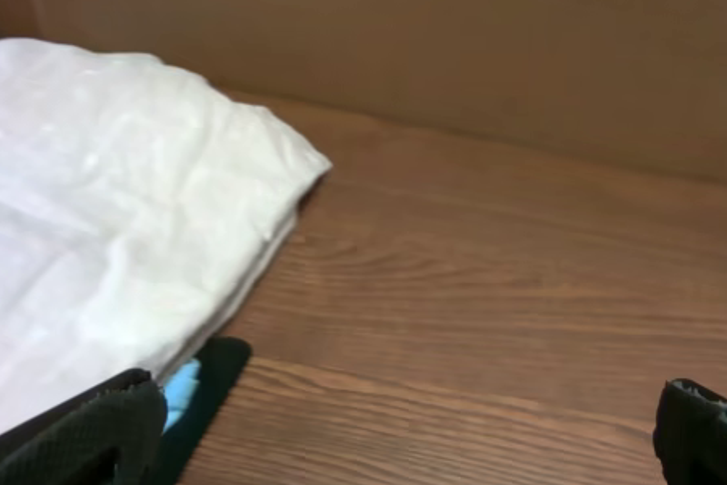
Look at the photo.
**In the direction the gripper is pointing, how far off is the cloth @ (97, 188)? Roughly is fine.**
9 in.

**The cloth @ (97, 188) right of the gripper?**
No.

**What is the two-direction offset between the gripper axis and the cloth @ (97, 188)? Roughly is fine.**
Left: 8 in, down: 2 in.

